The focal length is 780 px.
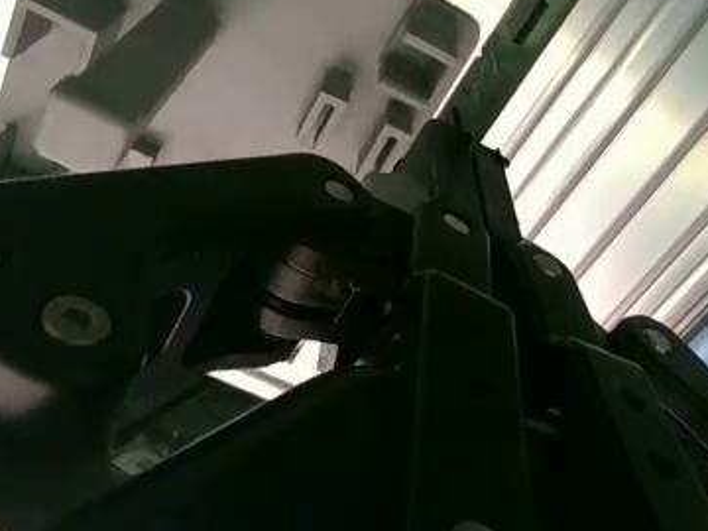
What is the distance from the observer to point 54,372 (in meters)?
0.07

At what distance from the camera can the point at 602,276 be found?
461 millimetres

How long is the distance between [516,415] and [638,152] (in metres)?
0.36

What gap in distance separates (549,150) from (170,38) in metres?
0.20

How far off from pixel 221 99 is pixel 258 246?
32.1 centimetres

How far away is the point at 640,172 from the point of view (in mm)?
420

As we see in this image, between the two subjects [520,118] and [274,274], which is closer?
[274,274]

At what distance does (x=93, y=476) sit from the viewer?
0.245ft

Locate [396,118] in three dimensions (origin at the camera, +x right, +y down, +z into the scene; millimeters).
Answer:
(22, -74, 392)

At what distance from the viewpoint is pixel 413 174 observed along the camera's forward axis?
149mm

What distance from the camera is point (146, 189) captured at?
0.319 feet

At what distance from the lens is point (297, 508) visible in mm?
71

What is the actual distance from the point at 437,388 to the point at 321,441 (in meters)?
0.01

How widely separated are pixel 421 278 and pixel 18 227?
48 mm

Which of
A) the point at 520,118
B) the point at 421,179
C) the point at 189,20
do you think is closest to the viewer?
the point at 421,179

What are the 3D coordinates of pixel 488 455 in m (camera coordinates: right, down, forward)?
(0.013, 0.019, 0.077)

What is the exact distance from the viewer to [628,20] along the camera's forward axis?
373 mm

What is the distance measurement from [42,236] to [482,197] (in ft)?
0.27

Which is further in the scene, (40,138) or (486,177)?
(40,138)

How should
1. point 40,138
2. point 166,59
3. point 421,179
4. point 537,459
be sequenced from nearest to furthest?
point 537,459
point 421,179
point 40,138
point 166,59

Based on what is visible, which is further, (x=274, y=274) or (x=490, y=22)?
(x=490, y=22)

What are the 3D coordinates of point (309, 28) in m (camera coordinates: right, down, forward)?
(-0.022, -0.118, 0.384)

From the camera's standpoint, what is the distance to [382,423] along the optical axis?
0.08 m
